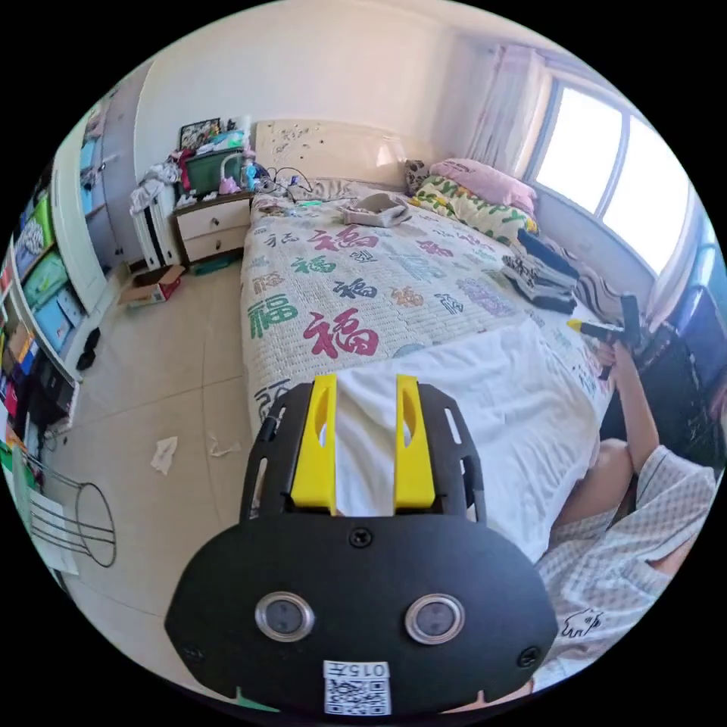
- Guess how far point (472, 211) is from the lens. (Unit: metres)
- ~1.093 meters
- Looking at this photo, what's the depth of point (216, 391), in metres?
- ~0.724 meters
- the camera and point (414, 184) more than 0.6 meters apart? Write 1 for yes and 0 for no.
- 1
